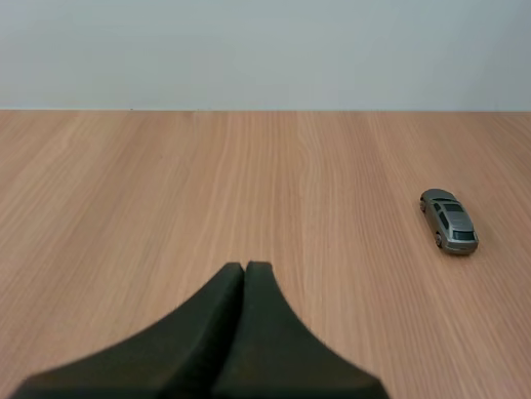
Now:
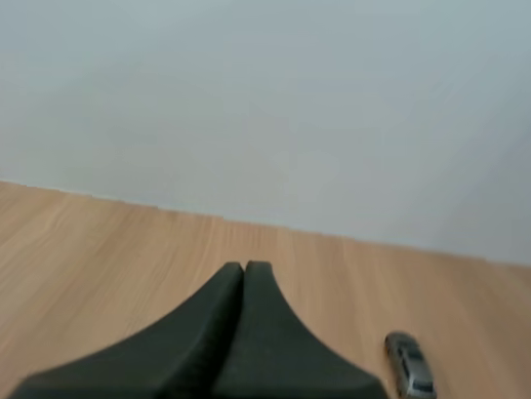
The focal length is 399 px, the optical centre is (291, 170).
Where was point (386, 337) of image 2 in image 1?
[422, 196]
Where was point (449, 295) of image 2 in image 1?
[485, 152]
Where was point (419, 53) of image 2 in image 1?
out of view
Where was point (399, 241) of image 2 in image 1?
[427, 107]
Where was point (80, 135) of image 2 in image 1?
[74, 47]
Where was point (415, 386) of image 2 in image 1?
[455, 235]
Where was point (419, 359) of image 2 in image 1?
[458, 211]
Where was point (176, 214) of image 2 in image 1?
[191, 114]
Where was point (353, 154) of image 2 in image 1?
[366, 16]
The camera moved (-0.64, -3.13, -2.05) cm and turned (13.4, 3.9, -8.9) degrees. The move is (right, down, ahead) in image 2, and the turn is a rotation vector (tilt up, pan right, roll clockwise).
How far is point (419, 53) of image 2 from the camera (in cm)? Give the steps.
In image 1: out of view, so can't triangulate
Depth ~ 43.1 cm
